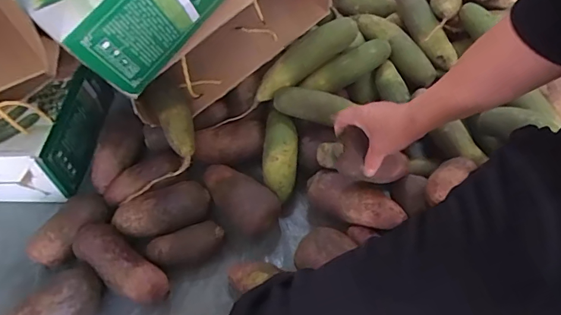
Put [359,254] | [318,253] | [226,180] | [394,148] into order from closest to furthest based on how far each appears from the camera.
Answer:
1. [359,254]
2. [394,148]
3. [318,253]
4. [226,180]

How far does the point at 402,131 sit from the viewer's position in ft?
1.735

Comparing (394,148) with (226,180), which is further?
(226,180)

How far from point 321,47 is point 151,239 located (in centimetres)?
44.0

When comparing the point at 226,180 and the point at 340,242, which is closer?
the point at 340,242

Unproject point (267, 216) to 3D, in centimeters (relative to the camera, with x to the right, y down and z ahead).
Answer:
(-2.1, 9.7, 70.2)

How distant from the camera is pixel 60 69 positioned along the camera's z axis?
0.814 m

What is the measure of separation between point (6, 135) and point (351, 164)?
1.810 feet

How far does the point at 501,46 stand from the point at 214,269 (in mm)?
518

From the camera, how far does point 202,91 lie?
2.658 ft

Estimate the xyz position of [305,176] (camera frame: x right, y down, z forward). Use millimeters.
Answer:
(45, 35, 756)

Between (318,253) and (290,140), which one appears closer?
(318,253)

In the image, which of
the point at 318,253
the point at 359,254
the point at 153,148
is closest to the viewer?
the point at 359,254

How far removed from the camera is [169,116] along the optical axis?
2.397ft

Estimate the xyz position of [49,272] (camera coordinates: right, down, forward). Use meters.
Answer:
(-0.367, 0.183, 0.693)

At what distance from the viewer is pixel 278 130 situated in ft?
2.439

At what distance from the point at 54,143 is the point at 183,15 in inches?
12.56

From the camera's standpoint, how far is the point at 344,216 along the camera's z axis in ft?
2.277

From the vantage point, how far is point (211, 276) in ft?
2.271

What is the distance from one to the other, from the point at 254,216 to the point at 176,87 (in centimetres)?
30.5

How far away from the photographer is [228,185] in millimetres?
724

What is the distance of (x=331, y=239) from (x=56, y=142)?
19.43 inches

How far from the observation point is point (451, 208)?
31.0cm
